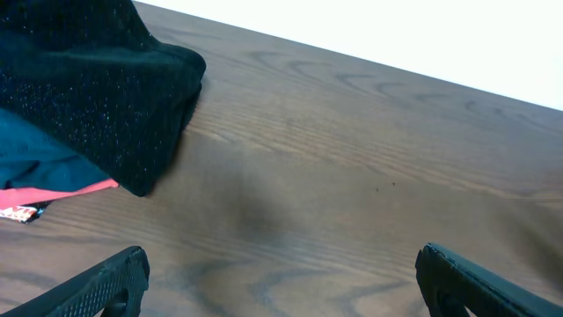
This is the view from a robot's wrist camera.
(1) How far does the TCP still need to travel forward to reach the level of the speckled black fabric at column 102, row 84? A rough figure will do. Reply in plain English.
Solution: Still 25 centimeters.
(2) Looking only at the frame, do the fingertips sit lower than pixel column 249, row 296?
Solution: No.
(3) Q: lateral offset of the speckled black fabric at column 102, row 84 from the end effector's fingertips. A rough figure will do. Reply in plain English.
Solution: Maybe 20 centimeters left.
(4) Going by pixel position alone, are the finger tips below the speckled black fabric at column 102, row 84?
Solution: Yes.
